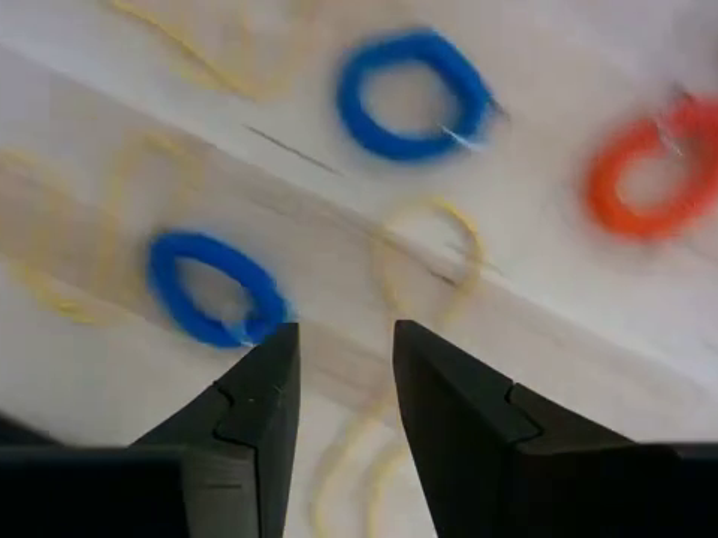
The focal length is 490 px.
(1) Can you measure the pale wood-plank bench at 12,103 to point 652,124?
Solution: About 24.6 cm apart.
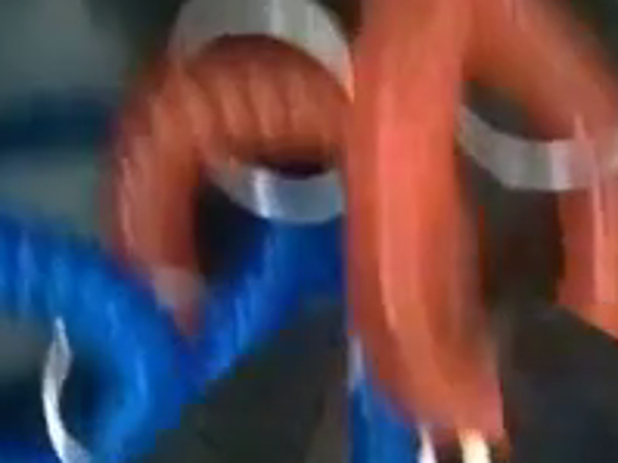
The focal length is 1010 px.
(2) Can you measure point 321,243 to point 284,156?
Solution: About 0.9 cm apart.
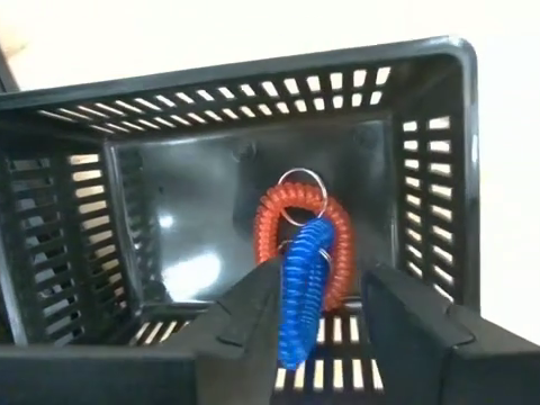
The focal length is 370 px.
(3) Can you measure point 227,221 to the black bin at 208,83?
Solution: About 7.2 cm apart.
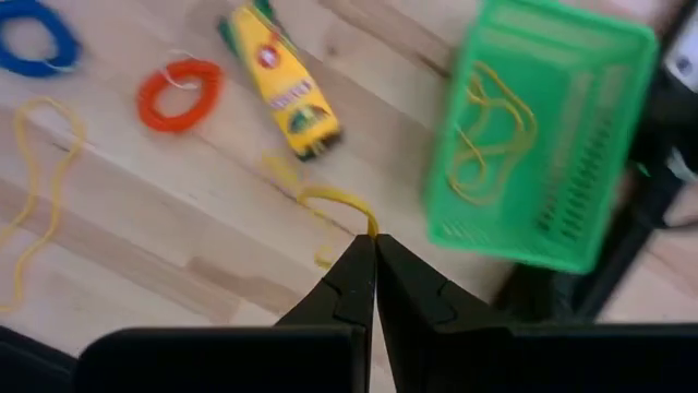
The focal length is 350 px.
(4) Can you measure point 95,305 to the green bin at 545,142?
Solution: About 35.4 cm apart.
